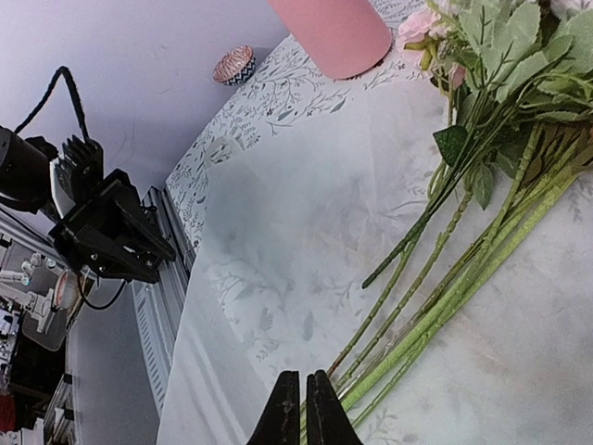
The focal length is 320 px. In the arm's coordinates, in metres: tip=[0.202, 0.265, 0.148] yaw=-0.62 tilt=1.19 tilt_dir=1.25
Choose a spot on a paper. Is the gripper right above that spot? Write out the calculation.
Paper: at (309, 208)
Going straight down, the gripper lands at: (424, 393)
Gap right in the image: about -0.084 m
Gap up in the image: about 0.202 m
Image right, in the arm's axes = (cos(yaw), sin(yaw)) = (cos(-0.62), sin(-0.62)) = (0.814, -0.581)
Image up, in the arm's axes = (-sin(yaw), cos(yaw)) = (0.581, 0.814)
Move = gap right * image right + gap up * image up = -0.084 * (0.814, -0.581) + 0.202 * (0.581, 0.814) = (0.049, 0.213) m
Target = tip + move = (0.202, 0.265) + (0.049, 0.213) = (0.251, 0.478) m
Distance to move = sqrt(0.049^2 + 0.213^2) = 0.219 m
Lined up (within 0.02 m)? 0.219 >= 0.02, so no
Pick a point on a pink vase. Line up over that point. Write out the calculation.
Pink vase: at (345, 36)
Going straight down, the gripper lands at: (424, 393)
Gap right in the image: about 0.031 m (as if seen from straight overhead; perspective puts the point's pixel left of the landing spot)
Gap up in the image: about 0.385 m
Image right, in the arm's axes = (cos(yaw), sin(yaw)) = (cos(-0.62), sin(-0.62)) = (0.814, -0.581)
Image up, in the arm's axes = (-sin(yaw), cos(yaw)) = (0.581, 0.814)
Move = gap right * image right + gap up * image up = 0.031 * (0.814, -0.581) + 0.385 * (0.581, 0.814) = (0.249, 0.295) m
Target = tip + move = (0.202, 0.265) + (0.249, 0.295) = (0.451, 0.560) m
Distance to move = sqrt(0.249^2 + 0.295^2) = 0.386 m
Lined up before moving (within 0.02 m)? 0.386 >= 0.02, so no
